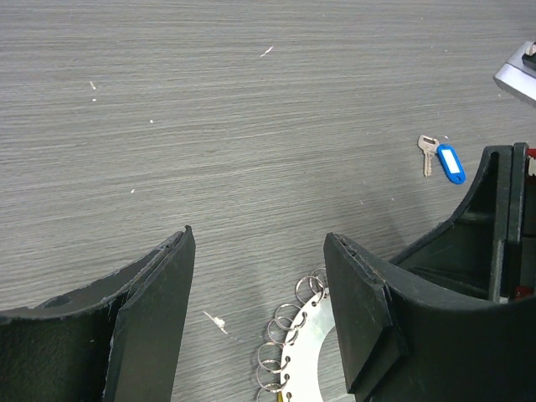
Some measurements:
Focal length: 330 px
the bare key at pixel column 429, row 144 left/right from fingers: Right: 18.0 cm
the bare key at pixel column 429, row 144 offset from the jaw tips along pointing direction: 19.4 cm
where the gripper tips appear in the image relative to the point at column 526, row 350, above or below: Above
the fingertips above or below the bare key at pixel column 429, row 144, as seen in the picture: Below
